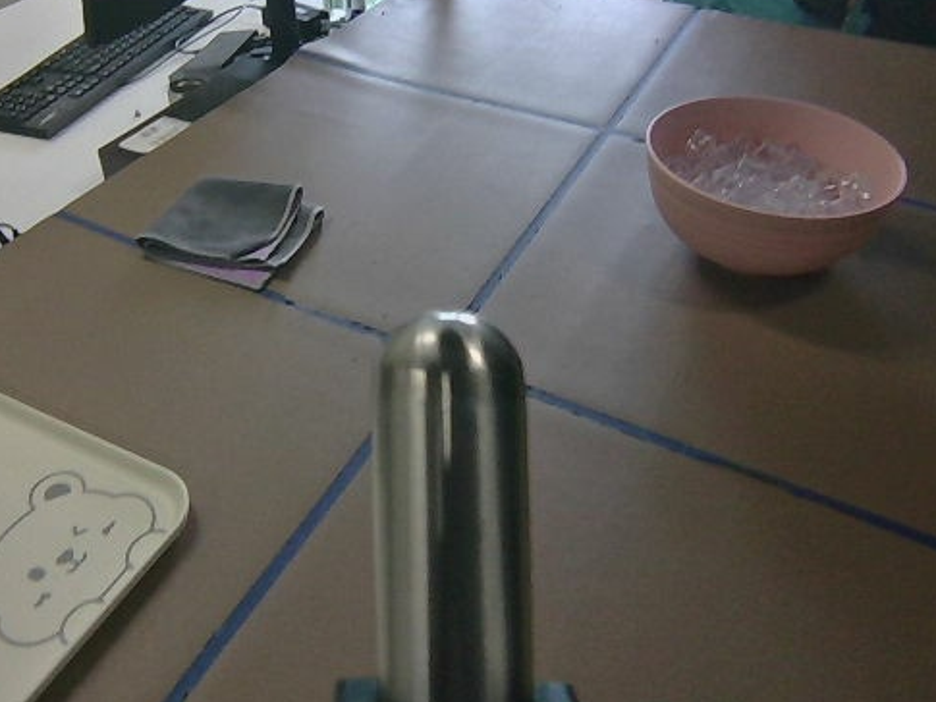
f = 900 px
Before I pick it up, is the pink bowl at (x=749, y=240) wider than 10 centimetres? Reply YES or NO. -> YES
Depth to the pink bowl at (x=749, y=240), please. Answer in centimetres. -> about 68.4 centimetres
